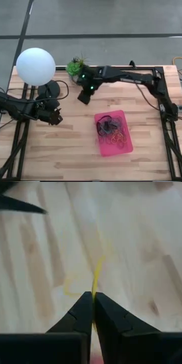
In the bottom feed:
The spot at (37, 270) sits 13.3 inches from the camera.
Measured from the camera, the spot at (103, 200) is 11.6 inches away.
Seen from the camera, the spot at (79, 196) lies at a depth of 12.4 inches.
Taking depth into account, the spot at (37, 270) and the spot at (46, 211) are 5.0 inches apart.
The spot at (129, 293) appears at a camera distance of 10.3 inches.
Looking through the camera, the spot at (46, 211) is about 13.5 inches away.
